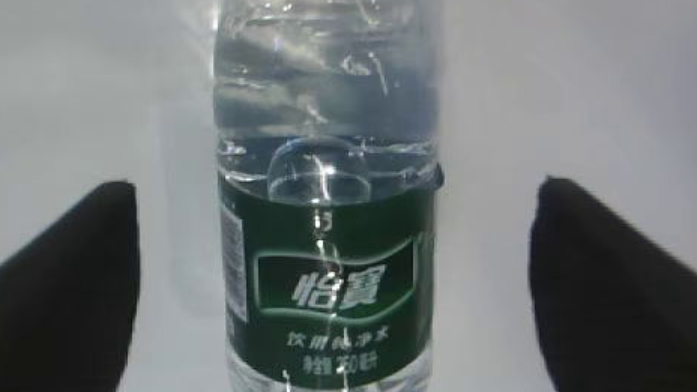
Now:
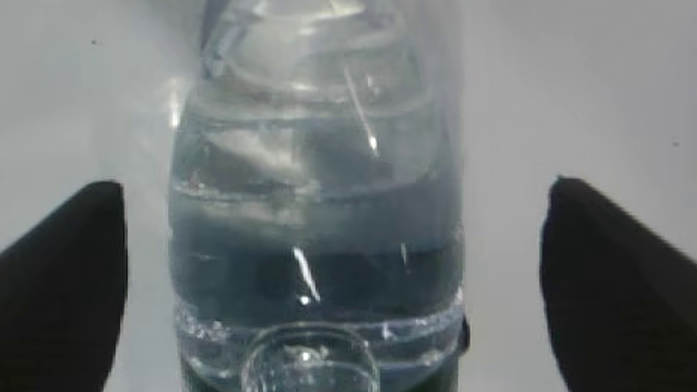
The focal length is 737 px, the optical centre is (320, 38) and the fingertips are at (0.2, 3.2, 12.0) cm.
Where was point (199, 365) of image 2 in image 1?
[234, 176]
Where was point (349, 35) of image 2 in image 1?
out of view
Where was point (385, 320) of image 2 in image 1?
[376, 142]
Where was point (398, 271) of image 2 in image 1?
[386, 103]
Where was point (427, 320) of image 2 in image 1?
[408, 146]
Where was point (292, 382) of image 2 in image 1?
[304, 183]
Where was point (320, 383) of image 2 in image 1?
[326, 186]
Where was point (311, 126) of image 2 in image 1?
[323, 0]
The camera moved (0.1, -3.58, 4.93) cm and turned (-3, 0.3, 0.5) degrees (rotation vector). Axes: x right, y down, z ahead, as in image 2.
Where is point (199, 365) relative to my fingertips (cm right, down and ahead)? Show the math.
Same point in image 1: (234, 176)
Lens distortion: small
Corrected for the turn = (234, 176) rotated by (3, -0.3, -0.5) degrees = (232, 137)
Parallax in y = 137 - 365 = -228 px
Pixels from centre = 137 - 38 = 99 px
Depth = (focal length * move down - pixels from centre * move ahead) / parallax = (737 * (-3.58) - 99 * 4.93) / (-228) = (-2638.46 - 488.07) / (-228) = -3126.53 / (-228) = 13.7 cm
Right of the camera = (x - centre x) * depth / focal length = (199 - 320) * 13.7 / 737 = -2.2 cm
Down from the camera = (y - centre y) * depth / focal length = (365 - 38) * 13.7 / 737 = 6.1 cm
From the fingertips = (right, down, depth) - fingertips = (-2.2, 6.1, 13.7) - (0.2, 3.2, 12.0) = (-2.4, 2.9, 1.7) cm
Would the fingertips close on that exact spot? no
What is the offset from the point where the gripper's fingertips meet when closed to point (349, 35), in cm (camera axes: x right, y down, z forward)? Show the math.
Same point in image 1: out of view, so can't triangulate
Depth ≈ 13.7 cm
Right of the camera = (x - centre x) * depth / focal length = (349 - 320) * 13.7 / 737 = 0.5 cm
Down from the camera = (y - centre y) * depth / focal length = (35 - 38) * 13.7 / 737 = -0.1 cm
From the fingertips = (right, down, depth) - fingertips = (0.5, -0.1, 13.7) - (0.2, 3.2, 12.0) = (0.3, -3.3, 1.7) cm
Would the fingertips close on that exact spot? no
